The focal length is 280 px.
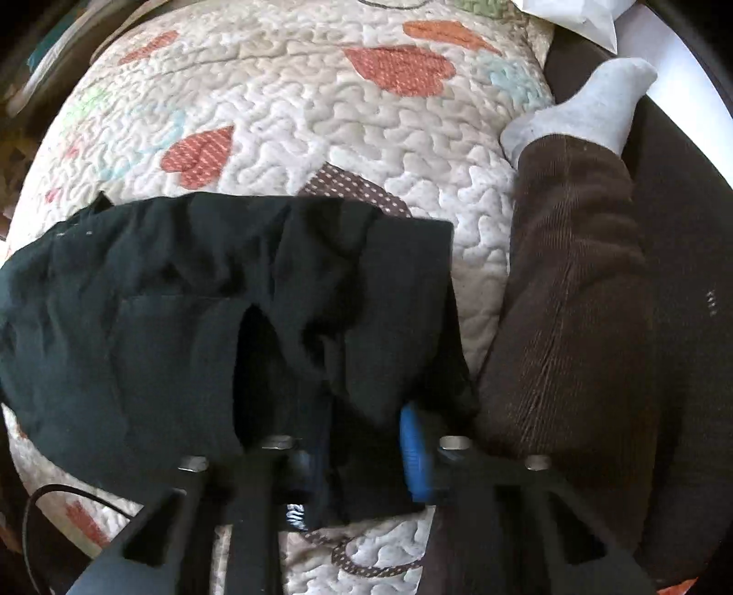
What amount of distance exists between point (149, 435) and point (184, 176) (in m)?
0.170

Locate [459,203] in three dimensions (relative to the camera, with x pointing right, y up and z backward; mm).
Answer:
(61, 69, -160)

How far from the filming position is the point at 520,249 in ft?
0.437

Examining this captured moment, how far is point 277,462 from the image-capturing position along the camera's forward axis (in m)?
0.072

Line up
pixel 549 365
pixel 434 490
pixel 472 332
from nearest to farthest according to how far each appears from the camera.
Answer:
pixel 434 490, pixel 549 365, pixel 472 332

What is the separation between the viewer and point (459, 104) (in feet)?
0.545

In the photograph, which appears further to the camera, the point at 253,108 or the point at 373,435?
the point at 253,108

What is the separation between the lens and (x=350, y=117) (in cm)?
16.1

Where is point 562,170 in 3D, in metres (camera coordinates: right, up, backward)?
(0.118, 0.085, -0.118)

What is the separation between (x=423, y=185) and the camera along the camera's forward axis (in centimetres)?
16.0

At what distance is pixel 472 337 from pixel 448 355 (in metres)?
0.037

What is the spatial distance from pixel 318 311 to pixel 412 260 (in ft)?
0.151

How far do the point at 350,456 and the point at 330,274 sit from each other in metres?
0.079

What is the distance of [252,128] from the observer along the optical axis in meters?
0.157

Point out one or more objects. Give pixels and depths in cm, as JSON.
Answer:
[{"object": "pants", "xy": [206, 321], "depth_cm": 12.2}]

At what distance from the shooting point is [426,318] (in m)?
0.115

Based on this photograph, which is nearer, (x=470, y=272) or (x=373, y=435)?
(x=373, y=435)

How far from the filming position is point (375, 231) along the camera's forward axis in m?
0.129
